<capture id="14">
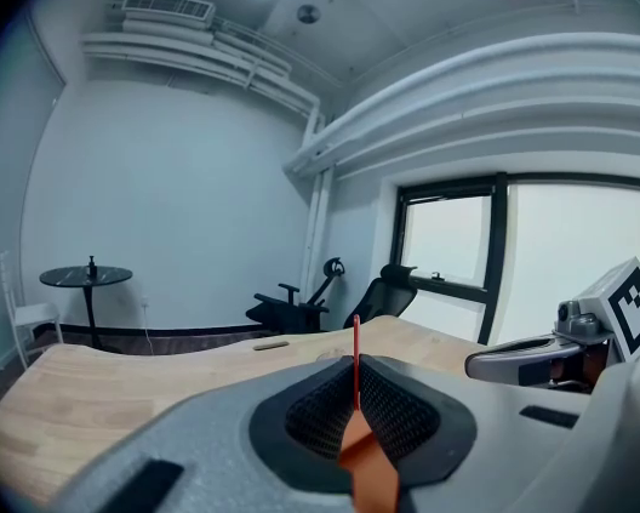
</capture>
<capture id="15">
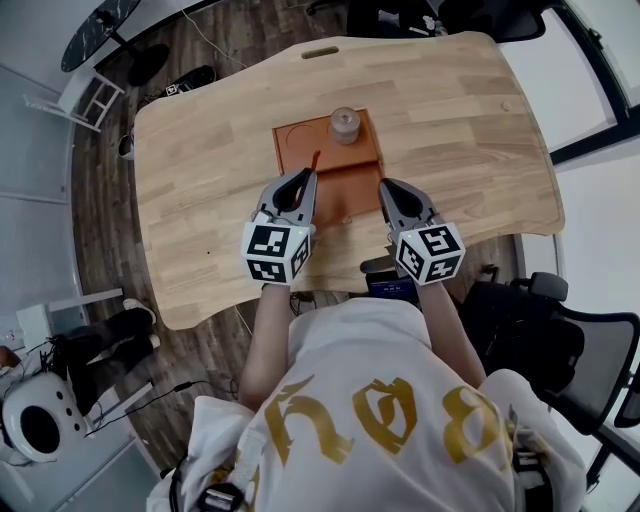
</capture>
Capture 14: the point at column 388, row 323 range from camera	0.8 m
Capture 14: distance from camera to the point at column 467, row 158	0.9 m
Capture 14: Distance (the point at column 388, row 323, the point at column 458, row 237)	1.0 m
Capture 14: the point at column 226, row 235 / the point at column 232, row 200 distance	0.4 m
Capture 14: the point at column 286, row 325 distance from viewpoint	1.4 m
